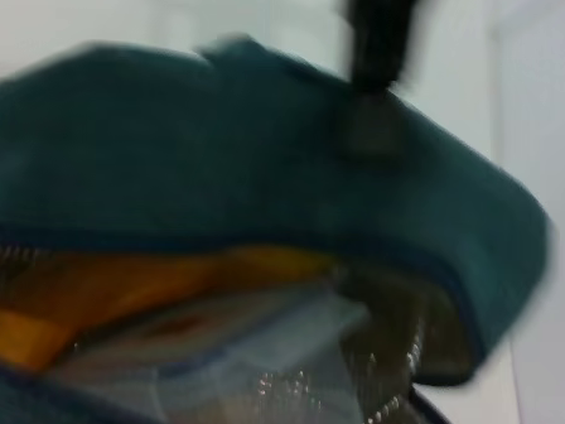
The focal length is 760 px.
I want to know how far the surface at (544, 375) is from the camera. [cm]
51.4

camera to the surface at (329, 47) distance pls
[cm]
54.3

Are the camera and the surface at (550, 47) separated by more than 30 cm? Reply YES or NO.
YES

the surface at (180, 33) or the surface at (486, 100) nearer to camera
surface at (180, 33)

